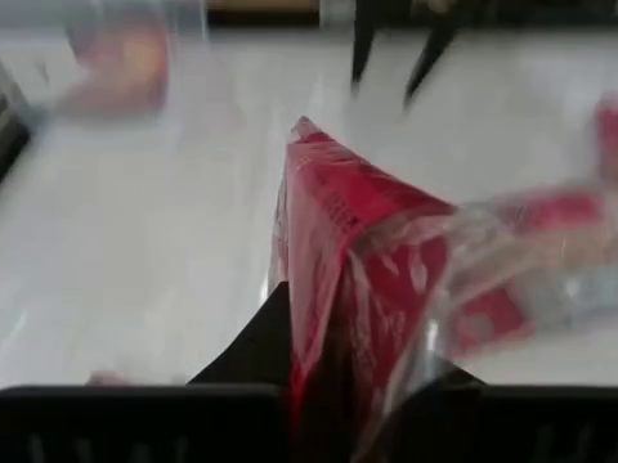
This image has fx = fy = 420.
Of the point at <22, 32> and the point at <218, 134>, the one nearer the lens is the point at <22, 32>.
Seen from the camera, the point at <547, 70> lies at a depth of 46.2 centimeters.
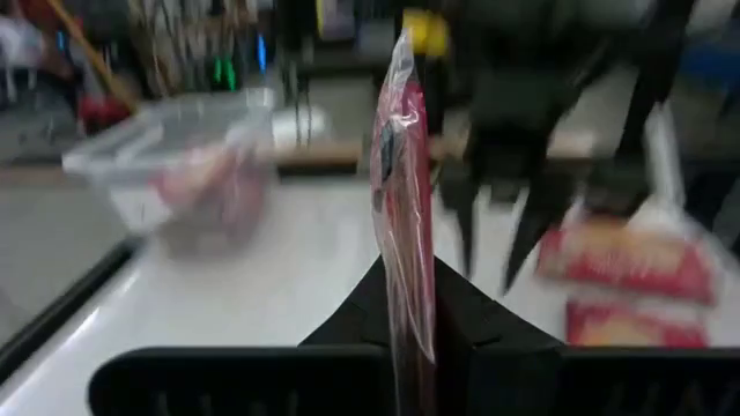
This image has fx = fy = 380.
Of the point at <228, 32> and the point at <141, 376>, the one nearer the lens is the point at <141, 376>.
Seen from the camera, the point at <131, 348> lies at a depth of 36.9 centimeters.
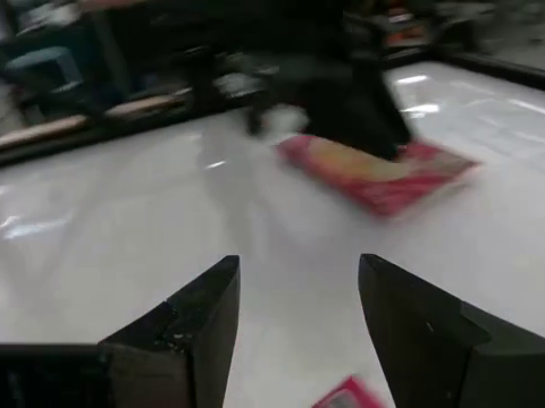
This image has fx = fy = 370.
Of the point at <274, 237> and the point at <82, 336>, the one nearer the lens is the point at <82, 336>.
Seen from the camera, the table at <295, 255> lies at a depth of 26.2 centimeters.
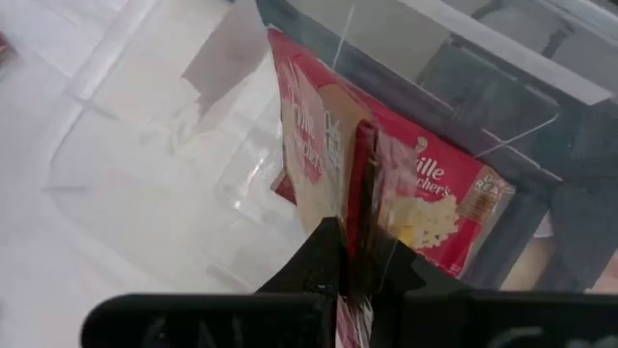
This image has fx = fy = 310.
Seen from the camera, the basket at <145, 126> lies at a depth of 26.5 centimeters.
